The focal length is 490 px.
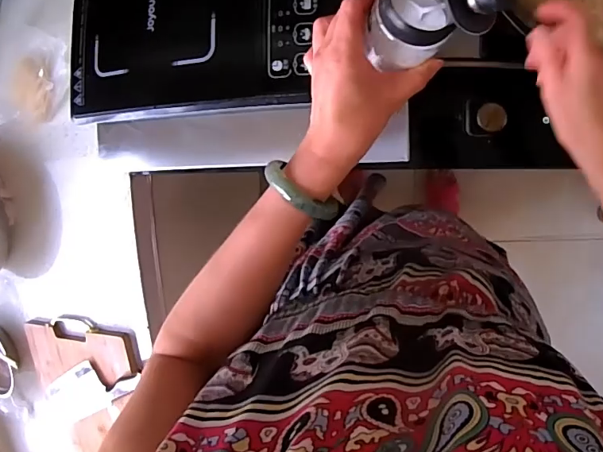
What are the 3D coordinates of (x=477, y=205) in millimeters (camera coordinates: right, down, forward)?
(560, -64, 1496)

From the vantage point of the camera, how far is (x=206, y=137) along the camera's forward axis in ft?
1.949

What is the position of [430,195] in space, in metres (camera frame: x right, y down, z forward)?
(0.358, -0.085, 1.327)

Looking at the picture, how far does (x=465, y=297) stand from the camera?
432mm

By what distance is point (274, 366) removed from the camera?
1.024ft

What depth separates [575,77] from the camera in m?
0.309

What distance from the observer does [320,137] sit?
1.201 feet

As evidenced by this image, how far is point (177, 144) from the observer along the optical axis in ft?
1.976

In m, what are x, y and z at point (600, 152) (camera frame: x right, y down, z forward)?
(0.225, -0.056, 0.320)

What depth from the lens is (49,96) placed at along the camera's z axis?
28.96 inches

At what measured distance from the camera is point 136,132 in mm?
601

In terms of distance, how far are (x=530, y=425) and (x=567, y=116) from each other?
0.751ft

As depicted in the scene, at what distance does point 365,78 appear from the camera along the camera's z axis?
350mm
